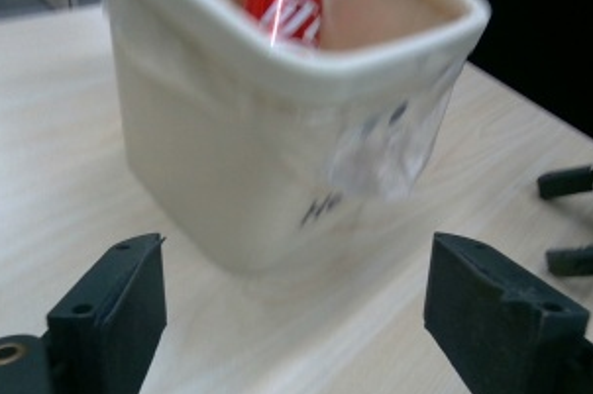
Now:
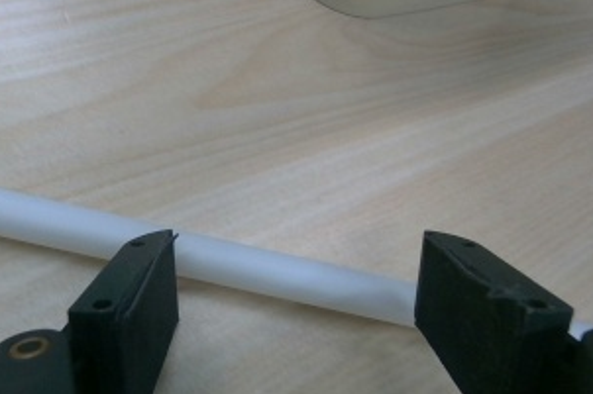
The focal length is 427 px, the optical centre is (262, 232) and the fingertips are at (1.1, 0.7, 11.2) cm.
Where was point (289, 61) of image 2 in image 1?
[211, 332]
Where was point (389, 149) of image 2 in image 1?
[287, 388]
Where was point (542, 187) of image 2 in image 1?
[390, 383]
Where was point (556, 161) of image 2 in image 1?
[397, 358]
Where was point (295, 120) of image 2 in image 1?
[222, 384]
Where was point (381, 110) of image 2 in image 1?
[278, 355]
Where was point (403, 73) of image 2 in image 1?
[289, 316]
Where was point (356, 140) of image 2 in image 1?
[264, 387]
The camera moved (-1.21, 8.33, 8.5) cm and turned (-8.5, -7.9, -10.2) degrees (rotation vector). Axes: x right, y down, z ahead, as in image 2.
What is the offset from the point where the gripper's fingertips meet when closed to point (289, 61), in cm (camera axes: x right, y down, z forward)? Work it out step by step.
Match in image 1: (211, 332)
Lens distortion: small
Corrected for the turn = (211, 332) rotated by (8.5, 7.9, 10.2) degrees = (260, 262)
Parallax in y = 262 - 61 = 201 px
Pixels from centre = 262 - 232 = 30 px
Depth = (focal length × move down - pixels from centre × move ahead) / parallax = (427 × 8.33 - 30 × 8.5) / 201 = (3556.91 - 255) / 201 = 3301.91 / 201 = 16.4 cm
Right of the camera = (x - centre x) × depth / focal length = (289 - 262) × 16.4 / 427 = 1.0 cm
Down from the camera = (y - centre y) × depth / focal length = (61 - 232) × 16.4 / 427 = -6.6 cm
From the fingertips = (right, down, depth) - fingertips = (1.0, -6.6, 16.4) - (1.1, 0.7, 11.2) = (-0.1, -7.3, 5.2) cm
Is that point where the fingertips would close? no
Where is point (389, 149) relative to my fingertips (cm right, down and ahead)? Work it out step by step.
Match in image 1: (287, 388)
Lens distortion: small
Corrected for the turn = (287, 388) rotated by (8.5, 7.9, 10.2) degrees = (322, 328)
Parallax in y = 328 - 149 = 179 px
Pixels from centre = 328 - 232 = 96 px
Depth = (focal length × move down - pixels from centre × move ahead) / parallax = (427 × 8.33 - 96 × 8.5) / 179 = (3556.91 - 816) / 179 = 2740.91 / 179 = 15.3 cm
Right of the camera = (x - centre x) × depth / focal length = (389 - 262) × 15.3 / 427 = 4.6 cm
Down from the camera = (y - centre y) × depth / focal length = (149 - 232) × 15.3 / 427 = -3.0 cm
From the fingertips = (right, down, depth) - fingertips = (4.6, -3.0, 15.3) - (1.1, 0.7, 11.2) = (3.5, -3.7, 4.1) cm
Is that point where the fingertips would close? no
